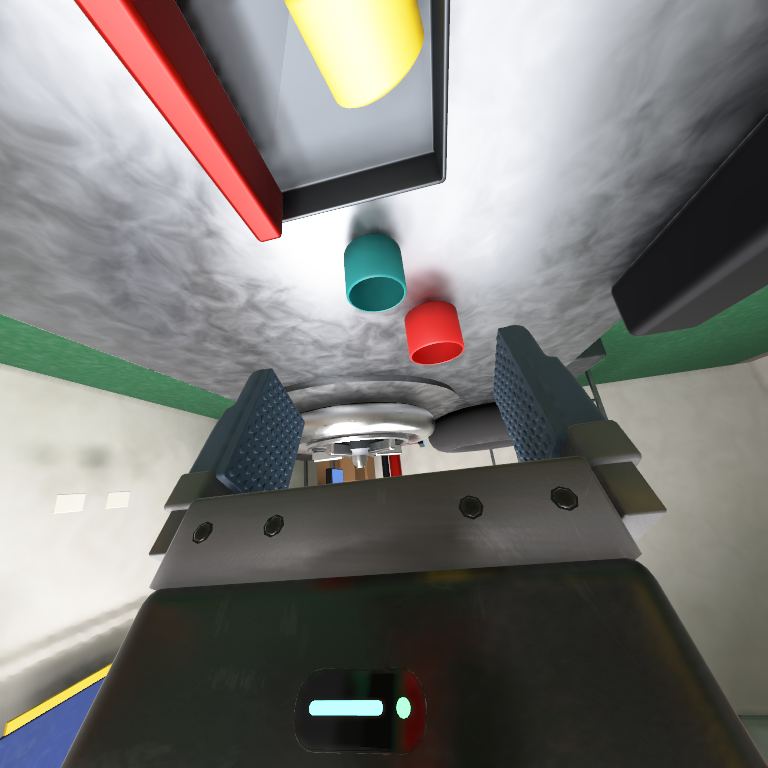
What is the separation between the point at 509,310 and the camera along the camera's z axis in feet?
2.041

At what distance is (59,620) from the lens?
7.245ft

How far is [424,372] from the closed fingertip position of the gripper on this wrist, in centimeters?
81.0

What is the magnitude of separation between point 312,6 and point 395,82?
0.188 feet

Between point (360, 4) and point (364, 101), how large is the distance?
1.68 inches

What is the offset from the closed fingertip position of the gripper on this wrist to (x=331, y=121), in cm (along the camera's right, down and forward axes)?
(-5.0, -24.1, 13.4)

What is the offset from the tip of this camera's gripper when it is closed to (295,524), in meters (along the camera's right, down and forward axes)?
(-0.021, 0.032, -0.068)

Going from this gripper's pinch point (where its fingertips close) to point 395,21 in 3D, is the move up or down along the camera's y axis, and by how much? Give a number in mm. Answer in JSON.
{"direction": "up", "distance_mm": 212}

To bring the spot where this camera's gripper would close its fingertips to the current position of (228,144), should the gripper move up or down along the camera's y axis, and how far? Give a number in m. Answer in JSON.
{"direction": "up", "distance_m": 0.172}

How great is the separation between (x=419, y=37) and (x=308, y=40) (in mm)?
71

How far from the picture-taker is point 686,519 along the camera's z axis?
385.5cm

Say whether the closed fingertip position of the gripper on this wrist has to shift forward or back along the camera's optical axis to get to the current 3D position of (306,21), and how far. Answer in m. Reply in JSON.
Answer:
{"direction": "forward", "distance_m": 0.036}

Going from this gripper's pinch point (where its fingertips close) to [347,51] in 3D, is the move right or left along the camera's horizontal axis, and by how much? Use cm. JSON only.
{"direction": "left", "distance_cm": 2.4}

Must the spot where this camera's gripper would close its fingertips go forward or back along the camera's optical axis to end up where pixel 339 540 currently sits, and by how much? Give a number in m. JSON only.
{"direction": "back", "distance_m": 0.072}

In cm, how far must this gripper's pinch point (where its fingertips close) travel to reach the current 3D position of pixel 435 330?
42.5

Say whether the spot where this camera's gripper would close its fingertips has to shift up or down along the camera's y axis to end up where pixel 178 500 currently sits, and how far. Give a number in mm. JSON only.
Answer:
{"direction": "down", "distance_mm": 34}

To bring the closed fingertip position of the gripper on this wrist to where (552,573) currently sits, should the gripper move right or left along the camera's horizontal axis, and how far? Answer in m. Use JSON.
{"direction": "right", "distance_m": 0.026}

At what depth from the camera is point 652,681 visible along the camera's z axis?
37 millimetres

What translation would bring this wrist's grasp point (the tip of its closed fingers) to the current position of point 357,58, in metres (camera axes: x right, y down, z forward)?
(-0.018, -0.199, 0.046)

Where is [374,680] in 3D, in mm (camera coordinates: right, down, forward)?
(-1, 43, 42)
